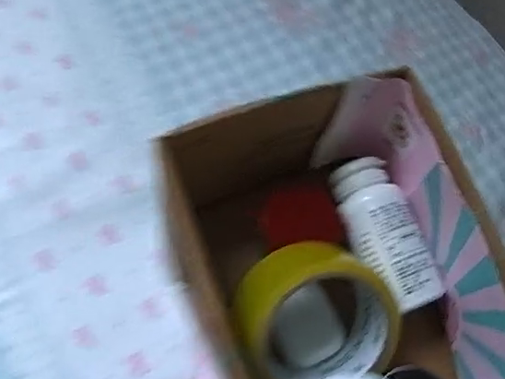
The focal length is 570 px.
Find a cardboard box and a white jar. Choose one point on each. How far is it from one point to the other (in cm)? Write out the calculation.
Cardboard box: at (219, 164), depth ≈ 35.5 cm
White jar: at (378, 219), depth ≈ 35.4 cm
Offset across the image ≈ 10.7 cm
Depth offset = 35.5 - 35.4 = 0.1 cm
Total distance = √(offset across the image² + depth offset²) = √(10.7² + 0.1²) = 10.7 cm
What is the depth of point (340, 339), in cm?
36.4
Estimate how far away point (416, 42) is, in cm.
47.6
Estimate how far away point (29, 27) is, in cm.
44.8
